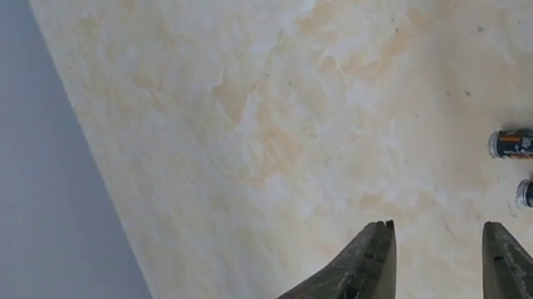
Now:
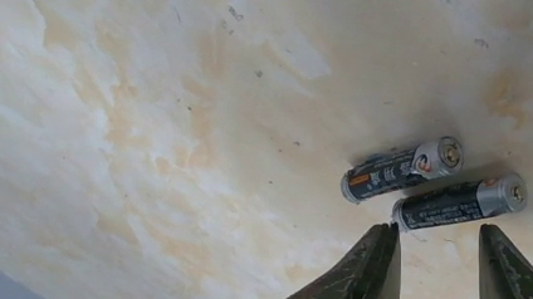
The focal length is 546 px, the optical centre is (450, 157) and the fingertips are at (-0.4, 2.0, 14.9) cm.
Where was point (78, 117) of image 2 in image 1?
out of view
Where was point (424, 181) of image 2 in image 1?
out of view
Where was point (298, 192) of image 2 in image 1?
[433, 133]
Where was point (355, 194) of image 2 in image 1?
[499, 148]
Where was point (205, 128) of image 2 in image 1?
[396, 50]
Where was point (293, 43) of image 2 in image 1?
[528, 19]
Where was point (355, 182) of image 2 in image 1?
[505, 139]
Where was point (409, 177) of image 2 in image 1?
out of view
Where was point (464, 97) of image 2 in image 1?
out of view
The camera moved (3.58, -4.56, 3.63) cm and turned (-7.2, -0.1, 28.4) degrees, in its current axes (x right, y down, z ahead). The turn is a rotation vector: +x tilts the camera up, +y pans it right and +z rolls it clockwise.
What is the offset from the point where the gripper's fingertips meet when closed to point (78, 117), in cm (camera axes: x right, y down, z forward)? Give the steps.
Match in image 1: out of view, so can't triangulate
Depth ≈ 21.7 cm
Right of the camera ≈ -15.0 cm
Down from the camera ≈ -1.6 cm
Offset = (right, down, depth) - fingertips = (-15.0, -1.6, 21.7) - (-0.4, 2.0, 14.9) = (-14.6, -3.6, 6.8) cm
Would the fingertips close on that exact spot? no
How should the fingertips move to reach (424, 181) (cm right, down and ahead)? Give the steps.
Match in image 1: out of view, so can't triangulate
Depth ≈ 14.4 cm
Right of the camera = (x - centre x) · depth / focal length = (424 - 450) · 14.4 / 546 = -0.7 cm
Down from the camera = (y - centre y) · depth / focal length = (181 - 157) · 14.4 / 546 = 0.6 cm
Offset = (right, down, depth) - fingertips = (-0.7, 0.6, 14.4) - (-0.4, 2.0, 14.9) = (-0.3, -1.4, -0.5) cm
Would the fingertips close on that exact spot? maybe
